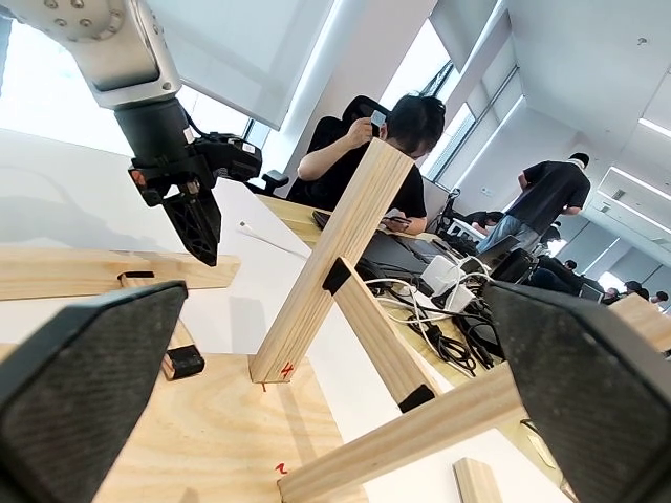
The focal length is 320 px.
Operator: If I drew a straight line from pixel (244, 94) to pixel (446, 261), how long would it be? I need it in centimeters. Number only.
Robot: 150.4
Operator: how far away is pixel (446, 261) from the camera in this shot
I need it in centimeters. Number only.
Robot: 75.8
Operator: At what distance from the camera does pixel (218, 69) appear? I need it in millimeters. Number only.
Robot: 1538
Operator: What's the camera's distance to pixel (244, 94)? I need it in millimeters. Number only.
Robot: 1695
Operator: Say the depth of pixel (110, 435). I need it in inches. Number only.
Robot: 2.5
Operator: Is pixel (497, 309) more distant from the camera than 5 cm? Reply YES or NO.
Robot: YES
